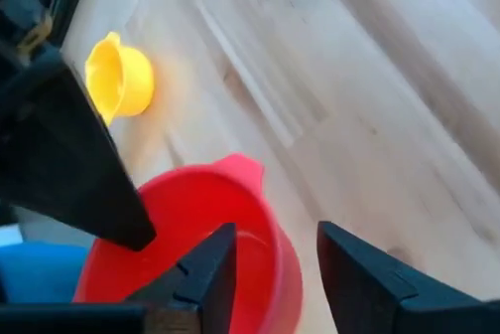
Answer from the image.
The gripper-frame move from the fingertips to the yellow cup @ (126, 90) is 12.5cm to the left, 2.9cm up and 20.7cm forward.
The gripper-frame move from the fingertips to the red cup @ (200, 197) is 3.1cm to the left, 0.2cm up and 2.7cm forward.
